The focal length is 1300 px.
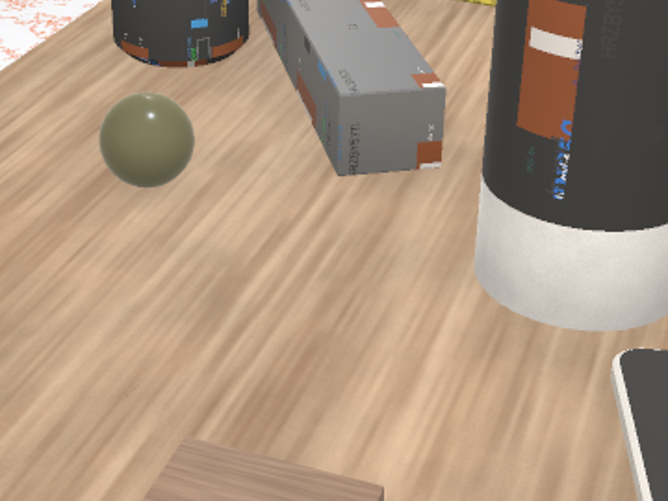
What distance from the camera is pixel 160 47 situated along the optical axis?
25.11 inches

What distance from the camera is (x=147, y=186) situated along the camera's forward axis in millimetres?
530

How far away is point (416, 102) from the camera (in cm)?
54.2

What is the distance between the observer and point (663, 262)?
452 millimetres

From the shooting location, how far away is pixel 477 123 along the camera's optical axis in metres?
0.600

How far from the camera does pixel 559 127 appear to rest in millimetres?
424

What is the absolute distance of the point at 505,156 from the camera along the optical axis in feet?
1.462

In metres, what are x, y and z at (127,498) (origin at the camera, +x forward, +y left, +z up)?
(0.379, 0.060, -0.072)

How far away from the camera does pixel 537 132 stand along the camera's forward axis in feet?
1.410

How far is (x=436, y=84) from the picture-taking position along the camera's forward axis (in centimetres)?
54.3

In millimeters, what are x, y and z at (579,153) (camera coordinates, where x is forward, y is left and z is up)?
(425, -79, 32)
